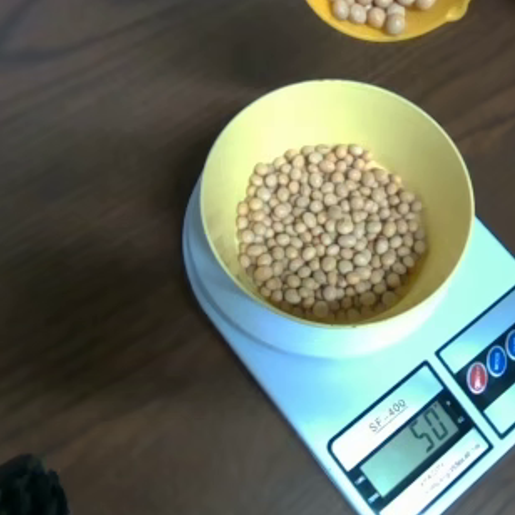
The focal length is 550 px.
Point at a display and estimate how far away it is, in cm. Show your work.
Pixel: (432, 428)
Opposite edges: (371, 482), (447, 414)
Apparent span = √((447 − 371)² + (482 − 414)²) = 102 px
True span ≈ 5.1 cm
Depth = focal length × true span ÷ apparent span = 550 × 5.1 ÷ 102 = 27.5 cm
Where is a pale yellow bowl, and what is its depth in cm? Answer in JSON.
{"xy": [311, 112], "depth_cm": 26.6}
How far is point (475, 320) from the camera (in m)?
0.288
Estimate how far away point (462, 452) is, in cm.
27.0
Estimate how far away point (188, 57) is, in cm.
35.3
